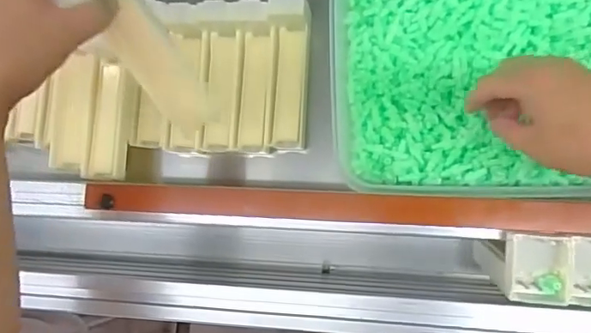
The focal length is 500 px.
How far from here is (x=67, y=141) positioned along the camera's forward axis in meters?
0.51

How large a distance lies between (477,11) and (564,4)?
68 mm

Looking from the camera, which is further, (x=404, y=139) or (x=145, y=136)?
(x=145, y=136)

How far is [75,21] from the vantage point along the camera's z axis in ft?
0.98

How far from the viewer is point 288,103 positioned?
49.6 cm

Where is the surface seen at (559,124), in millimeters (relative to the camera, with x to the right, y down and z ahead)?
(158, -25, 291)

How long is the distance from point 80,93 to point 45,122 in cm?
6.5

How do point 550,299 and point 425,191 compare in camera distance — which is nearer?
point 550,299

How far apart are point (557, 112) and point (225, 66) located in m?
0.32

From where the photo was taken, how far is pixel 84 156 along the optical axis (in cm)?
50.5

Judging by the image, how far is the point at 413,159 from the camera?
410 mm

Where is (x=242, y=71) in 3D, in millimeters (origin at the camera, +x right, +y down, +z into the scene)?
(-52, -94, 503)

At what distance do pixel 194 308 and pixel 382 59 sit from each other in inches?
12.25

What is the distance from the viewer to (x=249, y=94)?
19.69 inches

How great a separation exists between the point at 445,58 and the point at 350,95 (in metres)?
0.09

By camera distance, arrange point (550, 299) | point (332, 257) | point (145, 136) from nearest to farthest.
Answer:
1. point (550, 299)
2. point (332, 257)
3. point (145, 136)

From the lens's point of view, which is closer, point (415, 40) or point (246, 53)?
point (415, 40)

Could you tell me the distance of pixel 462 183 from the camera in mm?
390

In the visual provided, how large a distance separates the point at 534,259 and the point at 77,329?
43.3cm

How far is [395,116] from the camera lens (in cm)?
43.0

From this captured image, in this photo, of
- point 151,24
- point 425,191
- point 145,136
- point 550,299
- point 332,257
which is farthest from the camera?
point 145,136

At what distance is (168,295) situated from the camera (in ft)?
1.64

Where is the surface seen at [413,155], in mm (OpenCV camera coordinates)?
(98, -9, 411)
